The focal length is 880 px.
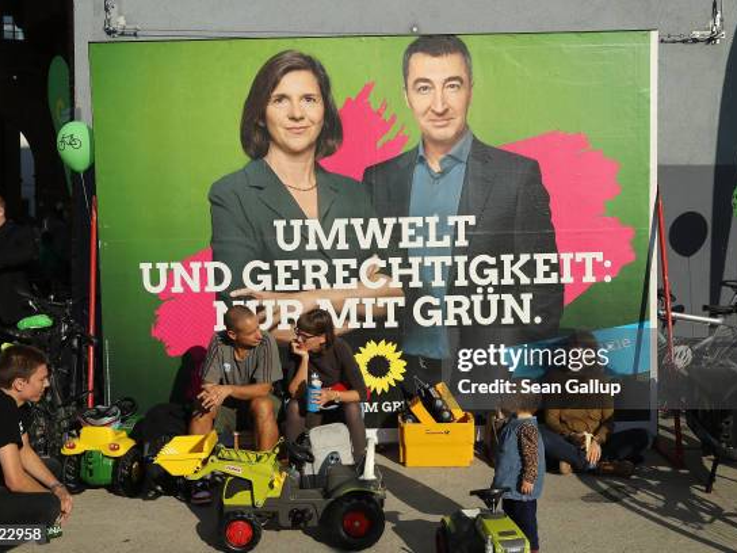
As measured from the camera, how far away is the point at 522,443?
16.0 ft

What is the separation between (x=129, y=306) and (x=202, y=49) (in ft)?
7.10

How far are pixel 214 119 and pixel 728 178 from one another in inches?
189

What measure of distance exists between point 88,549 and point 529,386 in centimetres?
356

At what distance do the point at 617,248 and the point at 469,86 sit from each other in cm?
180

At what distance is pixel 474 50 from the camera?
7.08 m

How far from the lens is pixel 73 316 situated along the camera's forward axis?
7.82 meters

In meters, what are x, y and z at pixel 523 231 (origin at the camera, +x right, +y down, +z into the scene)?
(1.27, -0.37, 7.18)

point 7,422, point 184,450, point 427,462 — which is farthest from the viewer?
point 427,462

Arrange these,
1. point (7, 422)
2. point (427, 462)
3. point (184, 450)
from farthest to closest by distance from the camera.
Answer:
point (427, 462) → point (184, 450) → point (7, 422)

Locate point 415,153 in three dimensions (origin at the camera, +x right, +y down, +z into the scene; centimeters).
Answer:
(38, -100, 717)

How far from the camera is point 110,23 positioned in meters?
7.53

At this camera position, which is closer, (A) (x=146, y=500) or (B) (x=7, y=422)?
(B) (x=7, y=422)

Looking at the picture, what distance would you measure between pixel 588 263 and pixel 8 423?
4643 mm

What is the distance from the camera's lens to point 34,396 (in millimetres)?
4646

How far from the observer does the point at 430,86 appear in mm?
7118

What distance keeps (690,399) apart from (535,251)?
165 centimetres

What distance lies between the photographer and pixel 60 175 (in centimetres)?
2950

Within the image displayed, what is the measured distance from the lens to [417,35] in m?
7.07

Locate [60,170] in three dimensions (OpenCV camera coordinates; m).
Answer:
(-10.44, -3.60, 29.67)

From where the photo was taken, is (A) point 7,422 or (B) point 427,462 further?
(B) point 427,462

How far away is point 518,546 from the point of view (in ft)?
14.5
